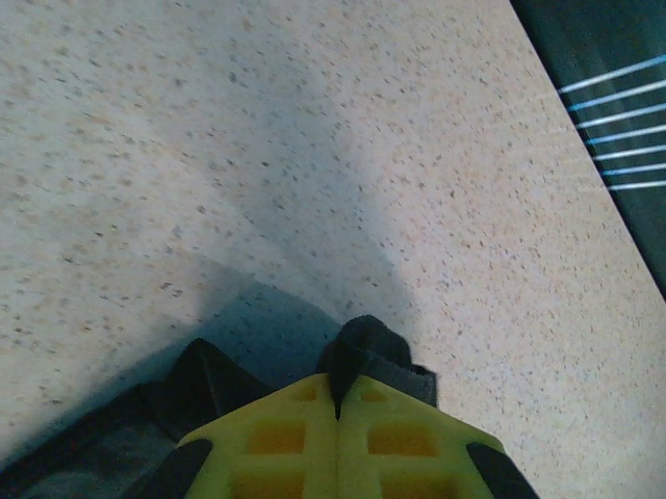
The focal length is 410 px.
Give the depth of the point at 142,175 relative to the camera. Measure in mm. 181 mm, roughly.
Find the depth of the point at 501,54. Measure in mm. About 289 mm from the camera.
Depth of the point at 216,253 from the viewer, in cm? About 20 cm from the camera.
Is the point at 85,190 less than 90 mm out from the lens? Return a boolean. false
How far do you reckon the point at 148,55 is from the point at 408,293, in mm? The distance is about 191 mm.
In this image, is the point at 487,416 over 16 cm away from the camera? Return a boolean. true
